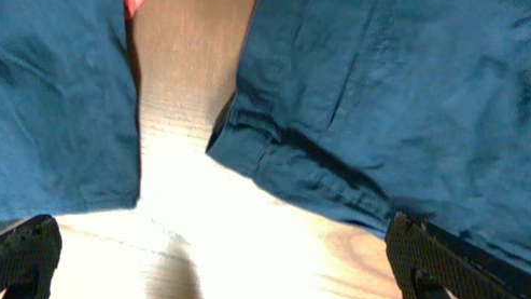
In this picture, the garment at column 395, row 114 is left of the gripper or right?
Answer: From what I can see, right.
